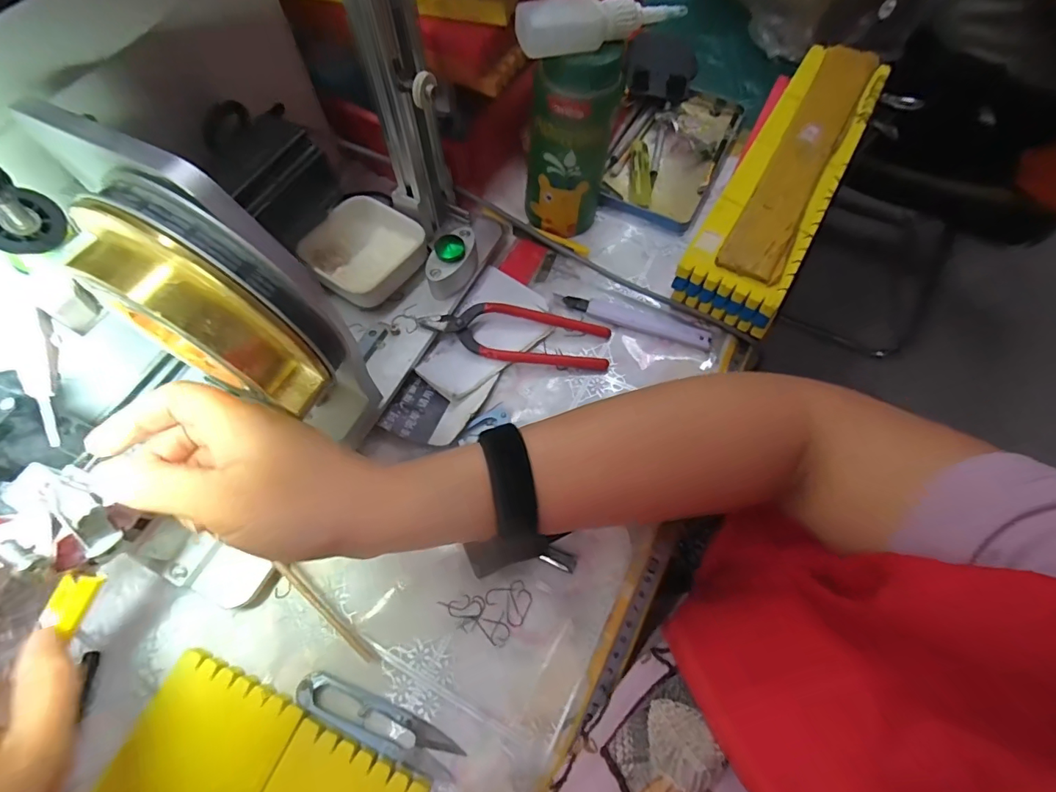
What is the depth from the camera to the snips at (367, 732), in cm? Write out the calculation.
Opposite edges: (295, 694), (452, 776)
True size parallel to the image plane ~ 10.1 cm
Size in the image = sqrt((452 - 295)**2 + (776 - 694)**2) = 177 px
Focal length ~ 480 px
Distance from the camera = focal length * true size / size in the image = 480 * 10.1 / 177 = 27.4 cm
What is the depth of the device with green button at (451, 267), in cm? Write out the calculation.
Opposite edges: (451, 229), (451, 297)
True size parallel to the image plane ~ 5.3 cm
Size in the image = 297 - 229 = 68 px
Distance from the camera = focal length * true size / size in the image = 480 * 5.3 / 68 = 37.4 cm
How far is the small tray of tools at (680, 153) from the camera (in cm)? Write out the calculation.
Opposite edges: (698, 91), (637, 216)
True size parallel to the image plane ~ 14.0 cm
Size in the image = sqrt((698 - 637)**2 + (216 - 91)**2) = 139 px
Distance from the camera = focal length * true size / size in the image = 480 * 14.0 / 139 = 48.3 cm
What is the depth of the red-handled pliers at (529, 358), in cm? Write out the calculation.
Opposite edges: (417, 322), (608, 361)
True size parallel to the image plane ~ 15.5 cm
Size in the image = sqrt((608 - 417)**2 + (361 - 322)**2) = 195 px
Distance from the camera = focal length * true size / size in the image = 480 * 15.5 / 195 = 38.2 cm
